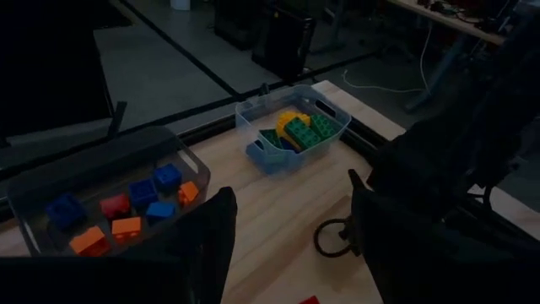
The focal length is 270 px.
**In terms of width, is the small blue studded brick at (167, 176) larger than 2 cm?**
yes

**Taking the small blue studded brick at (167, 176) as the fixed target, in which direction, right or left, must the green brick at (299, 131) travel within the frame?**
left

